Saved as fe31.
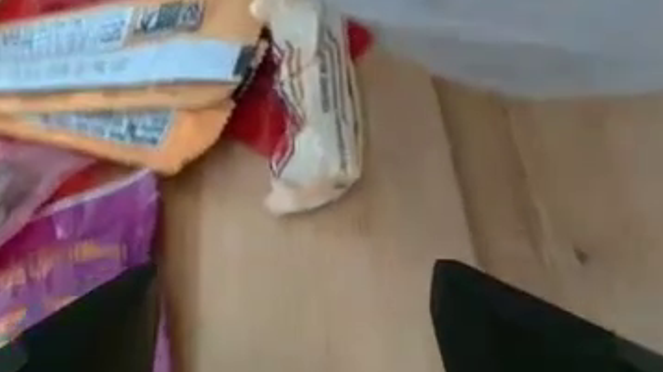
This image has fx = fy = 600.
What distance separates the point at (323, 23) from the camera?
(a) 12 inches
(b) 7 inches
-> b
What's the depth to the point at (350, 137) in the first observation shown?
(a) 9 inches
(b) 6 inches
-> b
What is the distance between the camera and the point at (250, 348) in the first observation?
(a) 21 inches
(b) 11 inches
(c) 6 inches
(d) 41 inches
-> c
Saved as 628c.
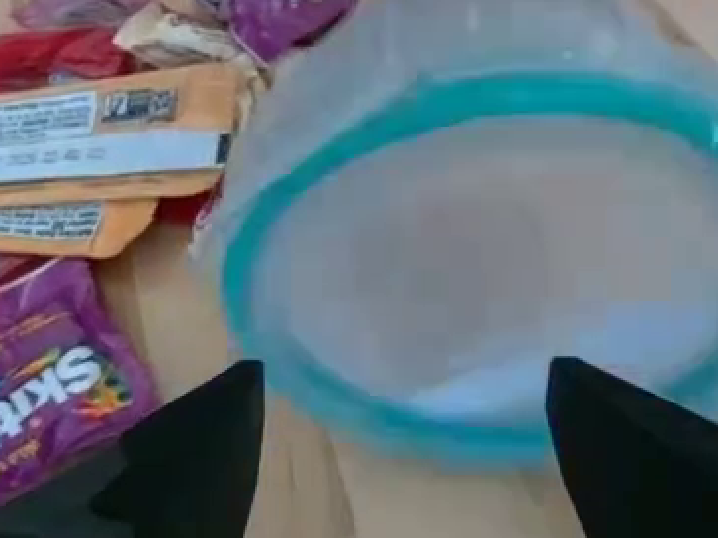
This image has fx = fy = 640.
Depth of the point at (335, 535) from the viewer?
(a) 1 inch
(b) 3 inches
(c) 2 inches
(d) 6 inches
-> d
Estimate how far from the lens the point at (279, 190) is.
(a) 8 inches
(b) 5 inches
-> a
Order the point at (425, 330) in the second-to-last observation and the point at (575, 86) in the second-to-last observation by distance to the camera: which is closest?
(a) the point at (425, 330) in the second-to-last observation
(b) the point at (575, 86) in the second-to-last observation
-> a
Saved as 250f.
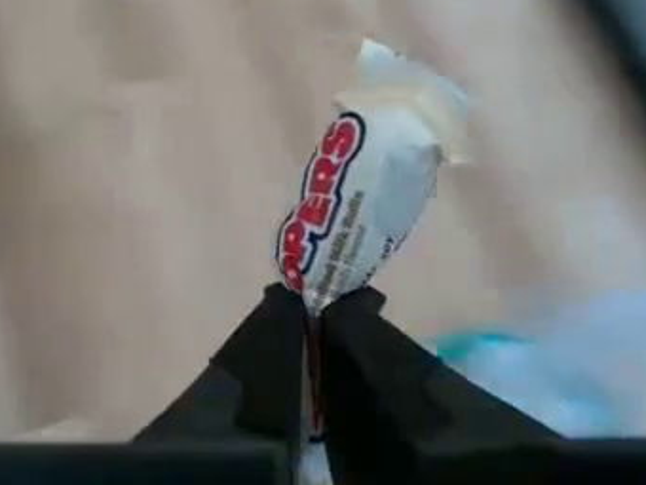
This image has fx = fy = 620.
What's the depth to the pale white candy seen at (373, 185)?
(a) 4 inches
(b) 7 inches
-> a
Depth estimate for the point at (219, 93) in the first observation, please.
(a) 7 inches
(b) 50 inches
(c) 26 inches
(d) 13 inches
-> a
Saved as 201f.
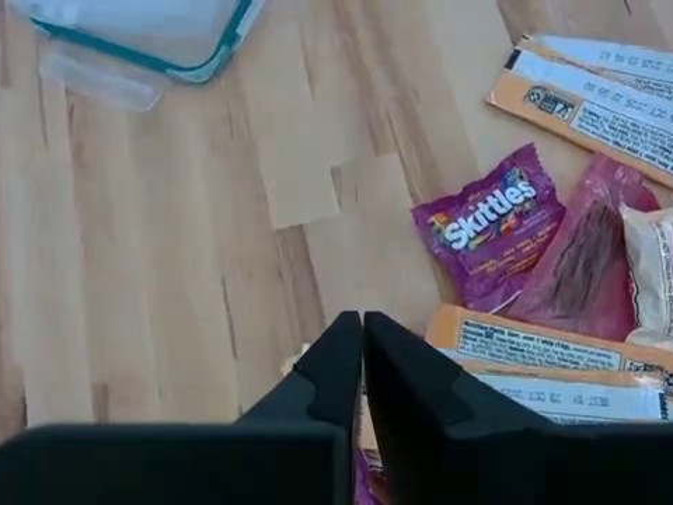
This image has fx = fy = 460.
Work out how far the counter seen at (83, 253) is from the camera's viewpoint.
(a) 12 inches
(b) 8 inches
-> a
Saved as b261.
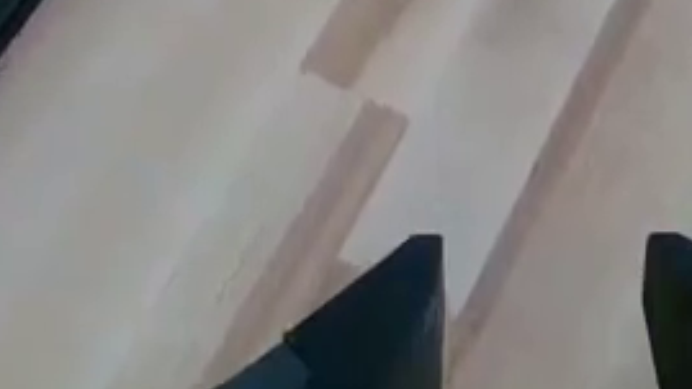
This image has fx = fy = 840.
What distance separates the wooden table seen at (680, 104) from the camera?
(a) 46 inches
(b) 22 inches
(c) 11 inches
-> c
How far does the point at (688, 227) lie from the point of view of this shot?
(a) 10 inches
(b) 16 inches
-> a
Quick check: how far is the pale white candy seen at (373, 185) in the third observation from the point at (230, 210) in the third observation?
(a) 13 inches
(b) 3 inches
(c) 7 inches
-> c
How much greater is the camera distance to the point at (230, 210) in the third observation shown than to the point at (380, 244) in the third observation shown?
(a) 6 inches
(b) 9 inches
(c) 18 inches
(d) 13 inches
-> a
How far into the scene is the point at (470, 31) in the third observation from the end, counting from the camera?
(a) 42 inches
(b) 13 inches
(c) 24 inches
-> b
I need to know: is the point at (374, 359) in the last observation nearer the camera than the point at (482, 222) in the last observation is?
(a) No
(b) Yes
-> b
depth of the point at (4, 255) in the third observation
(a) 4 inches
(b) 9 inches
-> b
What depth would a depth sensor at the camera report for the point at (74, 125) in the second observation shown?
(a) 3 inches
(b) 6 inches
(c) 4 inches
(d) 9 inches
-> d
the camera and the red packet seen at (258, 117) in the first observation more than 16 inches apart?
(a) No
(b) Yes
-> a
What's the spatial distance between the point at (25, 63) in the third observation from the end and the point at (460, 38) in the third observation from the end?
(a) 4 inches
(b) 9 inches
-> b
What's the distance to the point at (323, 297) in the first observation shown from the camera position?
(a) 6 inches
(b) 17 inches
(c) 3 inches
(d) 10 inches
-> a
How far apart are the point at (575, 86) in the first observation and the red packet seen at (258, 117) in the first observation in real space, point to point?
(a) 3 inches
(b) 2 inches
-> a
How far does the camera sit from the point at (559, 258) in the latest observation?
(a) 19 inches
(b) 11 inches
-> b
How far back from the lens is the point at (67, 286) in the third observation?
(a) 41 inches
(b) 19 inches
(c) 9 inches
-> c
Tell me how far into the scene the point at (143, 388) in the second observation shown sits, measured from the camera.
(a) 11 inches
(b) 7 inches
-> b
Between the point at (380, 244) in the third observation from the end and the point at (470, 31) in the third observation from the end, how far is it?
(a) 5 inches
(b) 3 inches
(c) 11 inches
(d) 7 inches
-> c
